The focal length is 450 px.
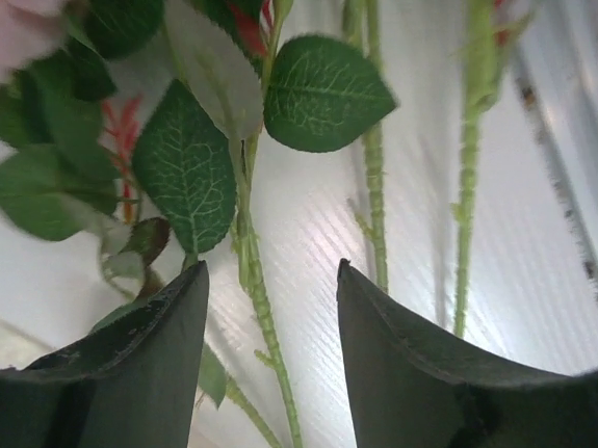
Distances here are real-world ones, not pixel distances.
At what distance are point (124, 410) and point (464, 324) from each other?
20.8cm

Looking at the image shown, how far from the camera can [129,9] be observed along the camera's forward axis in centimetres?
12.6

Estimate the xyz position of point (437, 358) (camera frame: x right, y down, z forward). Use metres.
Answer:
(0.023, 0.022, 0.076)

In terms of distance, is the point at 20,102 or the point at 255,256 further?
the point at 255,256

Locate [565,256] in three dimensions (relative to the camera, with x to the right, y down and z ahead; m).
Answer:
(0.133, 0.016, 0.230)

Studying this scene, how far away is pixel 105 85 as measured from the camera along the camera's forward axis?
0.142 meters

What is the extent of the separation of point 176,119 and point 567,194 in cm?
18.0

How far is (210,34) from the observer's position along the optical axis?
4.29 inches

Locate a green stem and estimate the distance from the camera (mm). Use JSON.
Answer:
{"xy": [260, 284], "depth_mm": 201}

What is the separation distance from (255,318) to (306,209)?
60 millimetres

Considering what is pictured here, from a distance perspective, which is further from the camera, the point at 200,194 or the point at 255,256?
the point at 255,256

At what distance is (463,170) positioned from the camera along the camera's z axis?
194 millimetres

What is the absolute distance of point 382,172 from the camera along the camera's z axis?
0.187m

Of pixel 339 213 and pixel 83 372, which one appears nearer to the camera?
pixel 83 372

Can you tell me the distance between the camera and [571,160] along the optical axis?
20.4 cm

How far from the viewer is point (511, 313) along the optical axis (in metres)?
0.241

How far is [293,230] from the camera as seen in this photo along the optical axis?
19.3 centimetres

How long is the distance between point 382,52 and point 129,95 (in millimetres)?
92
